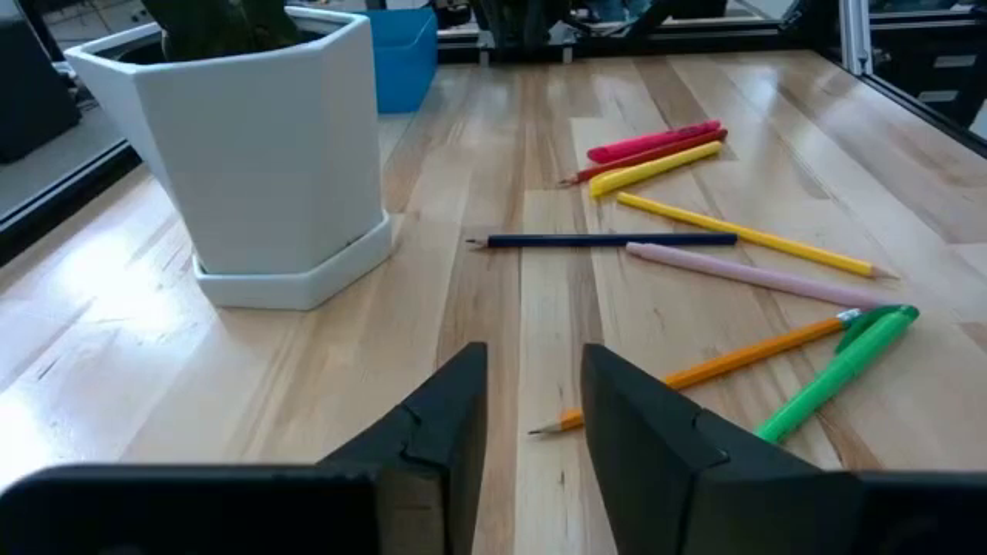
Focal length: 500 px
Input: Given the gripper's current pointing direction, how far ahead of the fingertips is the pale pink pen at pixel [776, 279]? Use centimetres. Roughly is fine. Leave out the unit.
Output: 18
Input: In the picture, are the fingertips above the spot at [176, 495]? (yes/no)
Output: Yes
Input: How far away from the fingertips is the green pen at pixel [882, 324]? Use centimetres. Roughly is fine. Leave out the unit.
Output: 23
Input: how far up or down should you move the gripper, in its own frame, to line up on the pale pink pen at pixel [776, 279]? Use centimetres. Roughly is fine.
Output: down: 4
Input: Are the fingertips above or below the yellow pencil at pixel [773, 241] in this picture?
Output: Below
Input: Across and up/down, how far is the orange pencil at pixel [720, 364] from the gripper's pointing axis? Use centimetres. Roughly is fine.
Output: right: 10 / down: 6
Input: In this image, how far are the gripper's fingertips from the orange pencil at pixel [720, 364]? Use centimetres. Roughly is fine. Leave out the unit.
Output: 17
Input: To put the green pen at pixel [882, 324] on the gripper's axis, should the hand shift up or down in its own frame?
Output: down
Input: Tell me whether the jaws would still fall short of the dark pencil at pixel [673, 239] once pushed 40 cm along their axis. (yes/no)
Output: No
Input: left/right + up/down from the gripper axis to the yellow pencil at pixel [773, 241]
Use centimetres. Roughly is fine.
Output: right: 17 / down: 3
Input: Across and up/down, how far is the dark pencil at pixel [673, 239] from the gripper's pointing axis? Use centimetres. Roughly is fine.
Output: right: 10 / down: 3
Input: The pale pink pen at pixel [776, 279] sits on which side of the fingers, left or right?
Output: right
